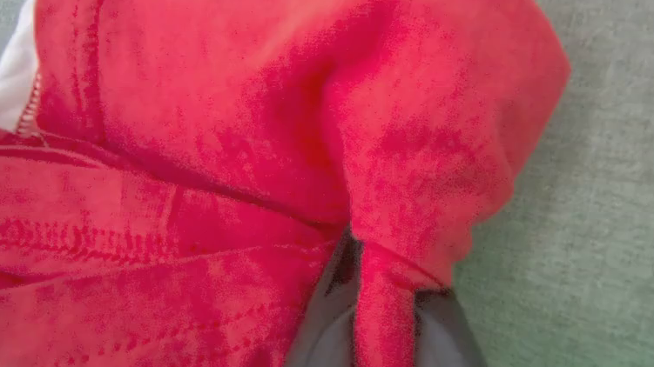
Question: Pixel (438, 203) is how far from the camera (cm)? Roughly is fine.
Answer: 7 cm

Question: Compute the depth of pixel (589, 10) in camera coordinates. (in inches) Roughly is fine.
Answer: 4 in

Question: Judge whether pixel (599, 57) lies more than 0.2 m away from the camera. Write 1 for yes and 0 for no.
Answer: 0

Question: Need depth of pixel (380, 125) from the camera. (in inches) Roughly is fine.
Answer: 3 in

